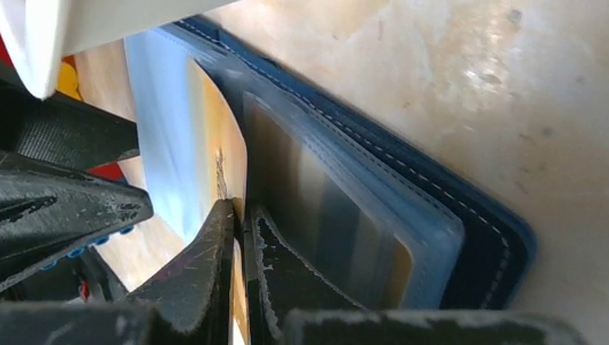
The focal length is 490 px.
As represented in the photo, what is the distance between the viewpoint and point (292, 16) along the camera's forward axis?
0.382 ft

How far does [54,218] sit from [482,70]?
0.509 feet

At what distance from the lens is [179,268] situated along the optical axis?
91mm

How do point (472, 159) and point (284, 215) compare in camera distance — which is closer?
point (472, 159)

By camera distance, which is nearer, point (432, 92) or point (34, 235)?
point (432, 92)

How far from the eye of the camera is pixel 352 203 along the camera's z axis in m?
0.110

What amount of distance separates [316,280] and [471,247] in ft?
0.100

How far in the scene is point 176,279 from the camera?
3.35 inches

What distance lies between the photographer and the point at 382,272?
107 mm

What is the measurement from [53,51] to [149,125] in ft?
0.439

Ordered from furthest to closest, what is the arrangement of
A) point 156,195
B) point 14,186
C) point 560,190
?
point 156,195, point 14,186, point 560,190

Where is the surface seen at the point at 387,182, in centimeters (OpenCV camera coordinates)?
(1.7, 0.2, 10.3)

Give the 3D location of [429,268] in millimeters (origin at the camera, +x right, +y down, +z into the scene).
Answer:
(24, 18, 99)

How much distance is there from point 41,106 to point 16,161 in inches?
1.71

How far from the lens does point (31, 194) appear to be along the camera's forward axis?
165 mm

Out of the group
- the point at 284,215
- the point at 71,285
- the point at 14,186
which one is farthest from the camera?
the point at 71,285

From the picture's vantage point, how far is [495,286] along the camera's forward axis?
0.095 m

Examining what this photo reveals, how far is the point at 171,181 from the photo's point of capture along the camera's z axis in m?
0.195

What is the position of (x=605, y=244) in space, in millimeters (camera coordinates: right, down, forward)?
(46, 11, 80)

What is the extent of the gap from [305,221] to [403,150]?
3.5 centimetres

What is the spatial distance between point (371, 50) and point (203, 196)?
0.095 m

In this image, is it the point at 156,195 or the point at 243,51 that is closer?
the point at 243,51

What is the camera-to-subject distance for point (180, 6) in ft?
0.246
